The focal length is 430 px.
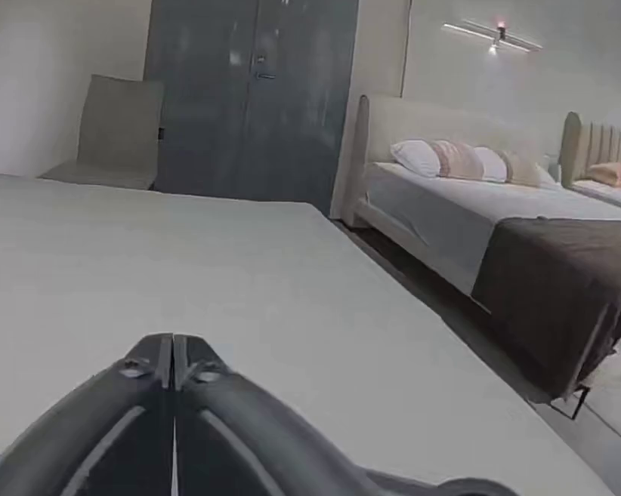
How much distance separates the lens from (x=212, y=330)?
0.618 m

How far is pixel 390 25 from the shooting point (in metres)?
2.888

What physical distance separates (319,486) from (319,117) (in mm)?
3044

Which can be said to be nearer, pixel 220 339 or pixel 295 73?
pixel 220 339

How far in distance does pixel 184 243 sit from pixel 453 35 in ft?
10.030

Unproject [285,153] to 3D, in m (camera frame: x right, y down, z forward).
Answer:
(-0.164, -0.658, 2.977)

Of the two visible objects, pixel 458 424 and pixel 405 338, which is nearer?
pixel 458 424

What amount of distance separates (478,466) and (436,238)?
5.964 feet

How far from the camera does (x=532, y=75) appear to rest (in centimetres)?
346.8

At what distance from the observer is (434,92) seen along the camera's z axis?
10.364 feet

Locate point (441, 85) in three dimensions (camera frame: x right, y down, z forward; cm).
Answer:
(108.0, -119.3, 316.3)

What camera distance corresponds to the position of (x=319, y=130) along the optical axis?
9.830 feet

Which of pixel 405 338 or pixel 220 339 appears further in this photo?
pixel 405 338

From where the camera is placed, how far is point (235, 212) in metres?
1.194

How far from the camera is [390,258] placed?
265.2 centimetres

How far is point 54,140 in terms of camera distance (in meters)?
2.352

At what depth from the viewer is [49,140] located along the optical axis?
233.5 cm

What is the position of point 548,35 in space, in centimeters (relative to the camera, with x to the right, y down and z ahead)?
(237.2, -176.7, 341.2)

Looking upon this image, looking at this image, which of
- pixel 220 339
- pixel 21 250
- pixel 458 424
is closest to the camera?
pixel 458 424

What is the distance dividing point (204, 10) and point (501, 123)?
98.03 inches

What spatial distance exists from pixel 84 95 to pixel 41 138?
1.354 feet

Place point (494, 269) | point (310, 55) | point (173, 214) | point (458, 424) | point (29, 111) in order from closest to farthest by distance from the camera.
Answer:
1. point (458, 424)
2. point (173, 214)
3. point (494, 269)
4. point (29, 111)
5. point (310, 55)

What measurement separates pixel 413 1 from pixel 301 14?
0.917 metres
